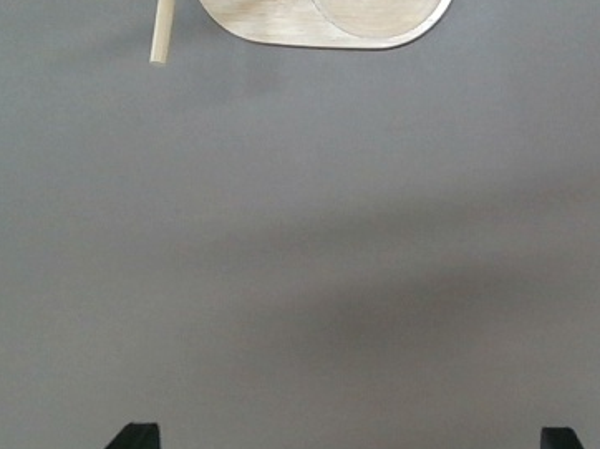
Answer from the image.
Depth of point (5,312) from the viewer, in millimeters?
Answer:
625 millimeters
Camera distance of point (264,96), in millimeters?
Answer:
546 millimeters
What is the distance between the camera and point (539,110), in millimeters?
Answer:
513 millimeters
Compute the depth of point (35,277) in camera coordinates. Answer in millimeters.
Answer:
613 millimeters
